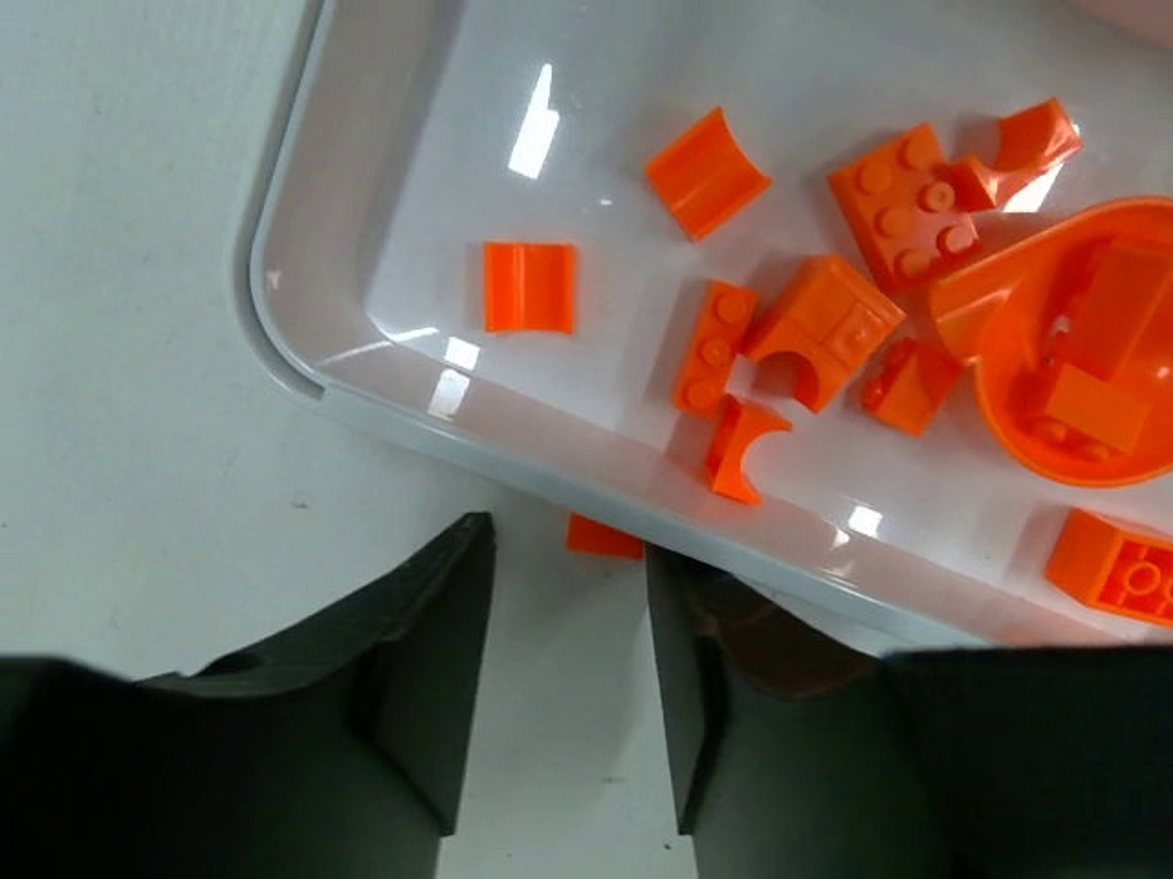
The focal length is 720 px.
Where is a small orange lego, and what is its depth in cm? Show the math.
Position in the image: (702, 178)
Edge pixels: (678, 139), (735, 211)
Span in the image = sqrt((735 - 678)^2 + (211 - 139)^2) = 92 px
Actual span ≈ 1.6 cm
Depth = focal length * actual span / span in the image = 720 * 1.6 / 92 = 12.5 cm
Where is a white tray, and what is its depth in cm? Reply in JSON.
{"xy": [426, 96], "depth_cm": 12.6}
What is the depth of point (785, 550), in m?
0.113
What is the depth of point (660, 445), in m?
0.141
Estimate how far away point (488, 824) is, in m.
0.169
